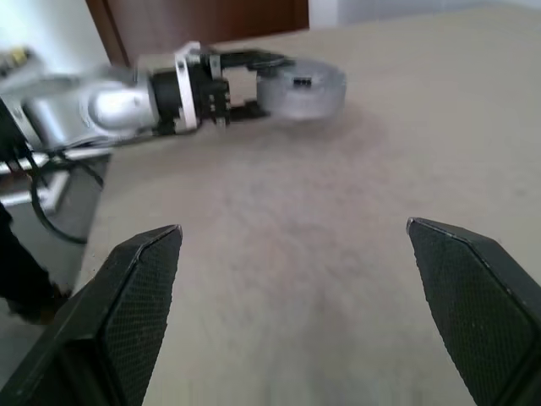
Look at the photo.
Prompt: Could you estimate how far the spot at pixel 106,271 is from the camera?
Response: 0.070 metres.

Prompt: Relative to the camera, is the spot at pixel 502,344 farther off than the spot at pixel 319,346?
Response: No.

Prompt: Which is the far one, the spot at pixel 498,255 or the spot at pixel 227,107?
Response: The spot at pixel 227,107.

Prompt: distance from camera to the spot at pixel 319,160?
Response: 0.334 metres.

